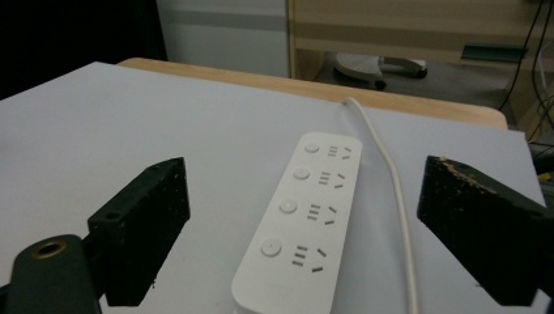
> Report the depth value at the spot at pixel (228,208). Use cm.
approximately 28.2 centimeters
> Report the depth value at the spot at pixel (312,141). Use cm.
approximately 31.0 centimeters
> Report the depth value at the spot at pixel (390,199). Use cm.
approximately 28.1 centimeters
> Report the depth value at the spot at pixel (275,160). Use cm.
approximately 33.9 centimeters
